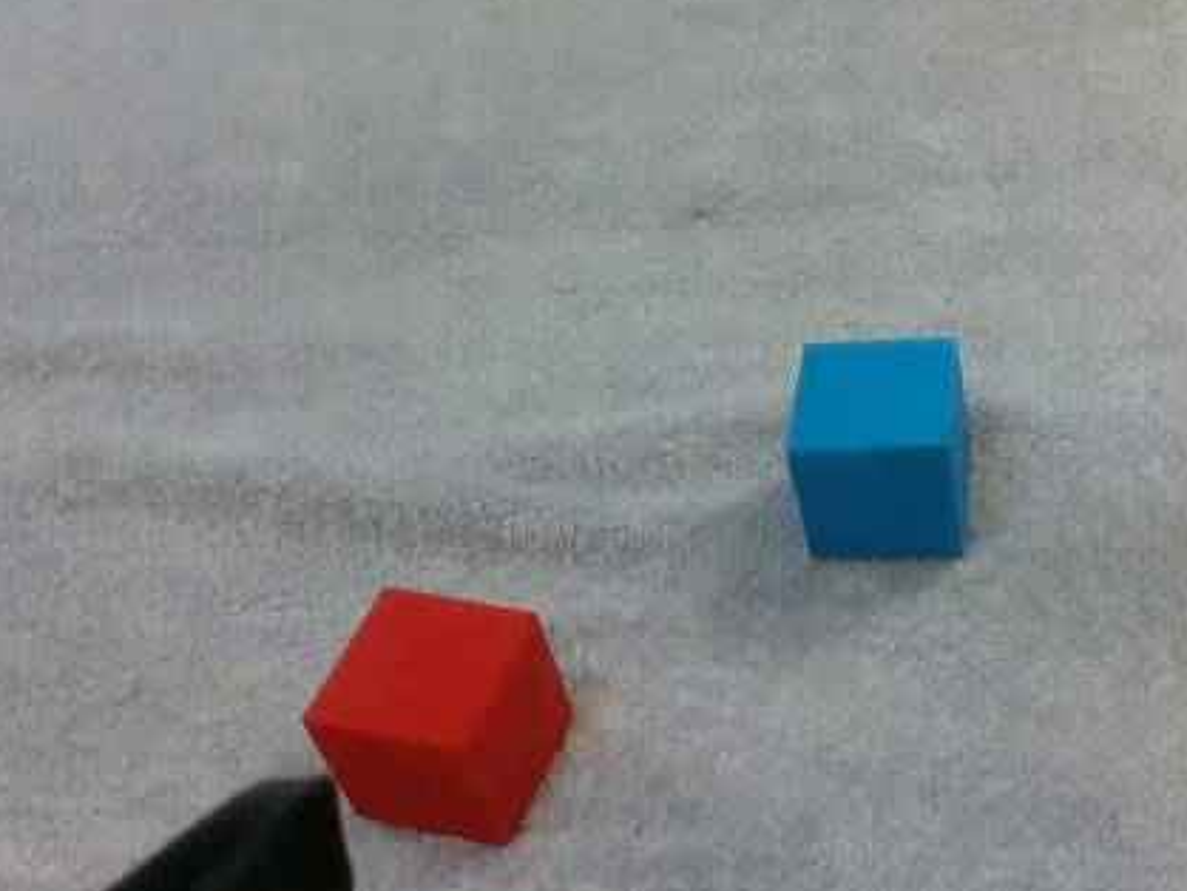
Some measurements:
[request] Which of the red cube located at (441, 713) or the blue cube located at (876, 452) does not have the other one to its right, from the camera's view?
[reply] The blue cube.
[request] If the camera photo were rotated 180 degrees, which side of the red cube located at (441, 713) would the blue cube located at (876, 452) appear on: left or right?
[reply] Left.
